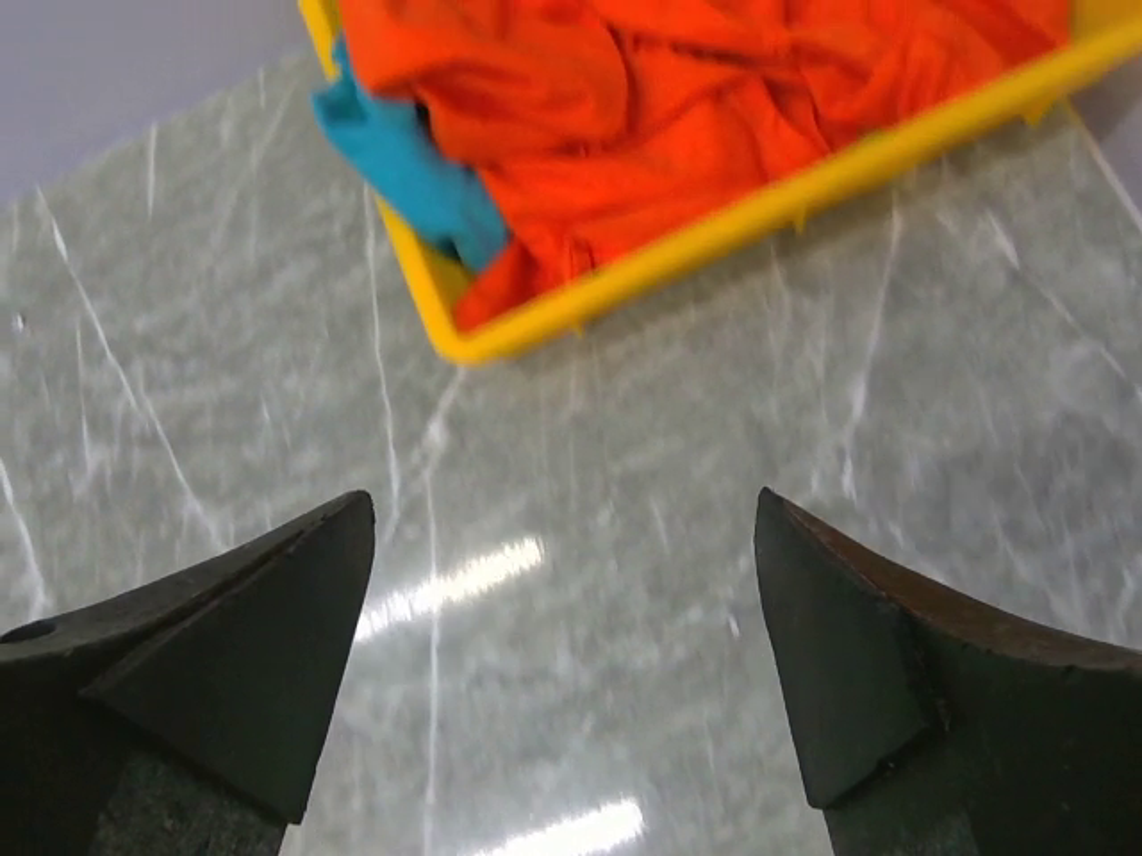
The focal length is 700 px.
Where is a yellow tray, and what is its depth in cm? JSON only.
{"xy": [750, 222], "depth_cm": 31.3}
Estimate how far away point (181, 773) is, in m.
0.081
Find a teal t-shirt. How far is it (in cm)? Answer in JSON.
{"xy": [420, 170], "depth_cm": 33.3}
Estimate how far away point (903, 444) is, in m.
0.344
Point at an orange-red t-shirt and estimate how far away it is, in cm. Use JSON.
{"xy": [678, 91], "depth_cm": 34.9}
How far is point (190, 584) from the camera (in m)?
0.096
